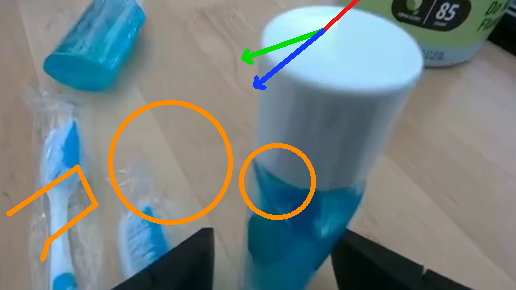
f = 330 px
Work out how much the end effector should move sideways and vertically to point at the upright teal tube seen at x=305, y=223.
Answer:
right by 0.1 in, then up by 1.1 in
